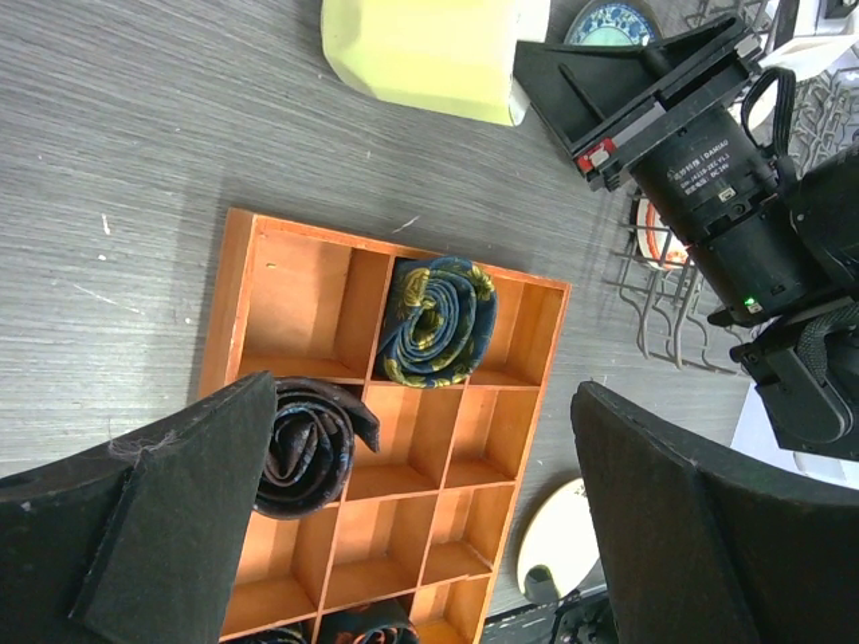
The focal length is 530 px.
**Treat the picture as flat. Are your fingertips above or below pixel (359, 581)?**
Above.

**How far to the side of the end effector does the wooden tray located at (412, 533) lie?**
Left by 1.2 centimeters.

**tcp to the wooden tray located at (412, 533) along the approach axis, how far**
5.4 centimeters.

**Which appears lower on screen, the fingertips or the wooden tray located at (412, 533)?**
The wooden tray located at (412, 533).

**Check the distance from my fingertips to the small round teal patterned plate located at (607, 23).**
42.1 centimeters.

